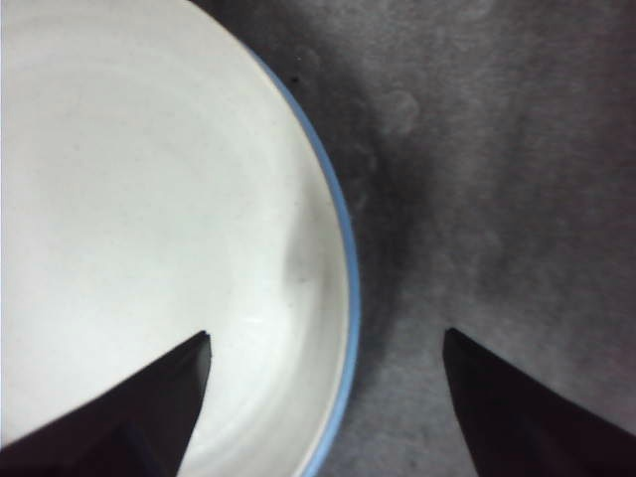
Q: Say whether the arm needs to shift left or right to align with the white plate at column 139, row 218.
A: left
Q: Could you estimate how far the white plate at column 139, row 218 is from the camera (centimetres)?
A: ~17.2cm
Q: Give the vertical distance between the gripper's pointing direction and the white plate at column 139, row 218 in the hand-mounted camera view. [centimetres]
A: up by 1.7cm
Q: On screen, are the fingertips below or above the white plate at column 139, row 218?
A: below
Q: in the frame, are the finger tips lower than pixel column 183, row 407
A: no
